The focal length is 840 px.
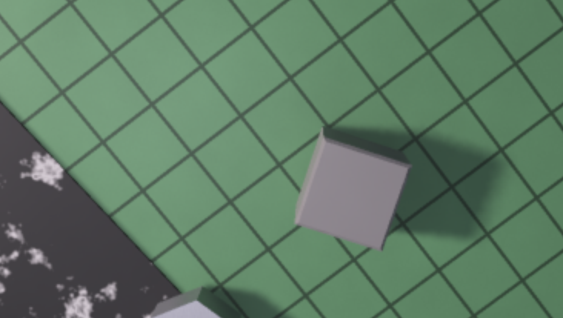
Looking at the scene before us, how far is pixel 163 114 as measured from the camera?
31.6 centimetres

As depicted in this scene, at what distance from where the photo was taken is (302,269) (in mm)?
324

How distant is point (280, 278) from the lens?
1.065 ft

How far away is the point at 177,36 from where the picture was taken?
31.1 cm

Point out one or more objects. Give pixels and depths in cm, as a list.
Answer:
- block [353, 188]: 28.5 cm
